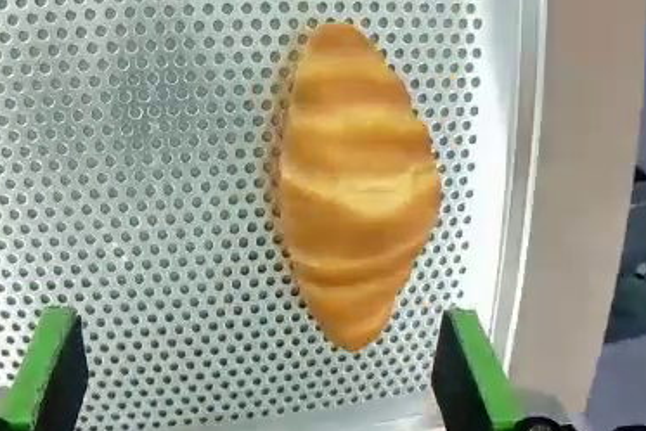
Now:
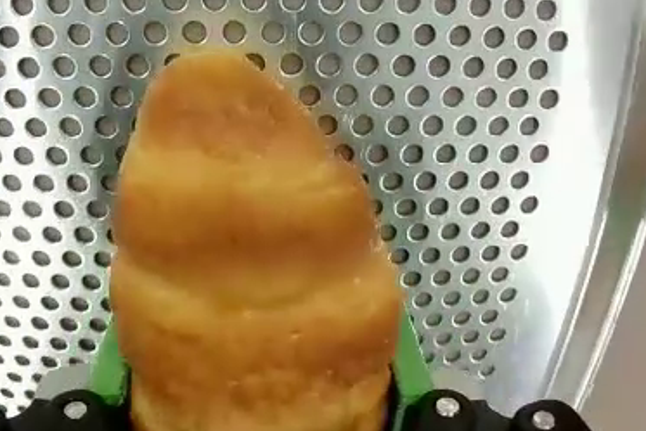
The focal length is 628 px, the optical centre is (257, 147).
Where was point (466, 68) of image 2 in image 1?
[435, 38]
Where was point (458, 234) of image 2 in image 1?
[440, 127]
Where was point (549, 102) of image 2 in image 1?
[477, 55]
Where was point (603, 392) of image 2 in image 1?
[538, 240]
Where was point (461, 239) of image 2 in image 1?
[442, 130]
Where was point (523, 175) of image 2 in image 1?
[469, 94]
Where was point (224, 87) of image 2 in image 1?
[348, 33]
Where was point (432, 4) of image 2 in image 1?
[417, 7]
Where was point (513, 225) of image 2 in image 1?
[467, 123]
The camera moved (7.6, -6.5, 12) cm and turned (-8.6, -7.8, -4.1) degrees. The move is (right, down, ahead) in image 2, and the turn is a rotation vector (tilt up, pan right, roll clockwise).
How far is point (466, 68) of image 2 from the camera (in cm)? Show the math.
Same point in image 1: (435, 38)
Lens distortion: too large to triangulate
Depth by eye ≈ 13.4 cm
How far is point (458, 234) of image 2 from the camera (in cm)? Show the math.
Same point in image 1: (440, 127)
Lens distortion: too large to triangulate
Depth by eye ≈ 14.9 cm
